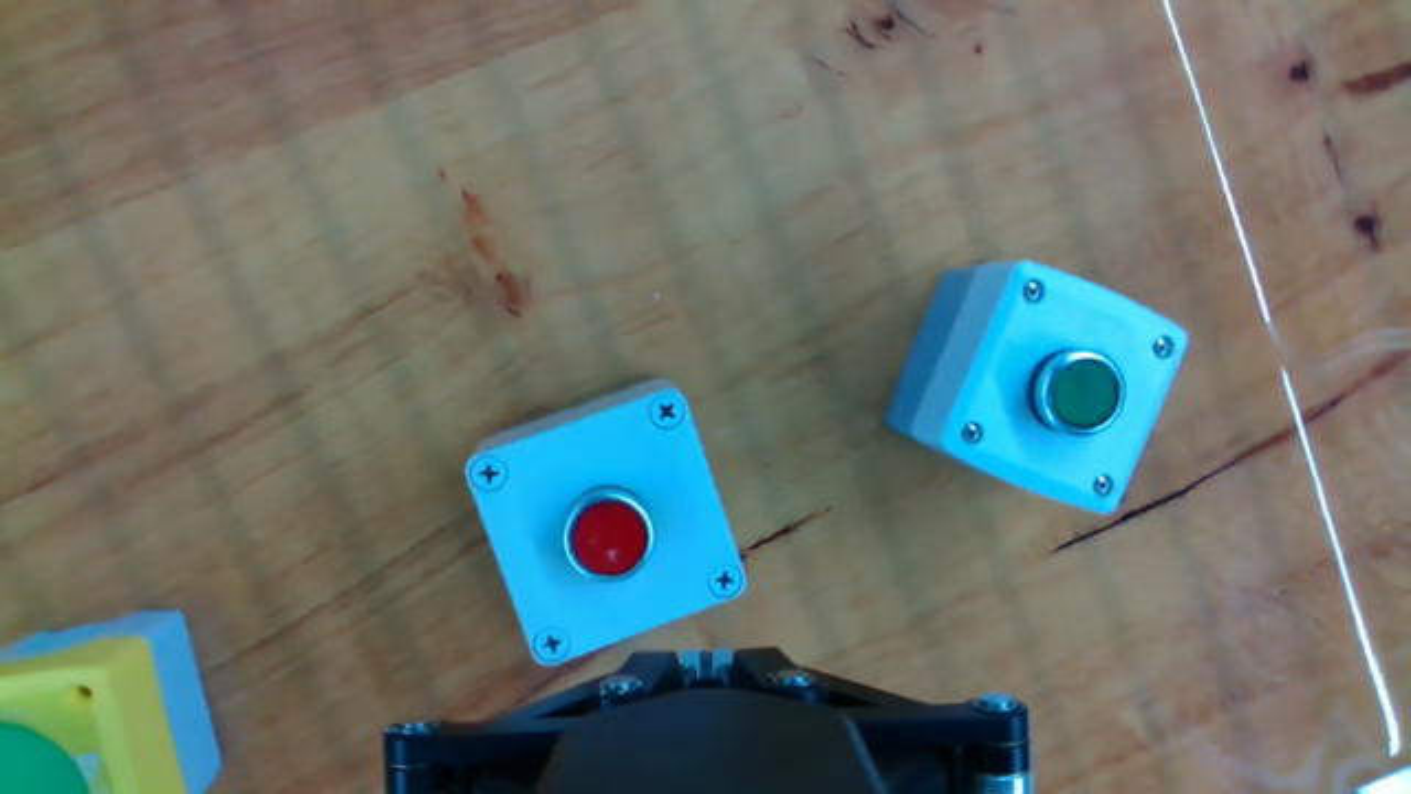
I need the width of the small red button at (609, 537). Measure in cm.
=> 2.3 centimetres wide.
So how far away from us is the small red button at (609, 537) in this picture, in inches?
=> It's 12.3 inches away.
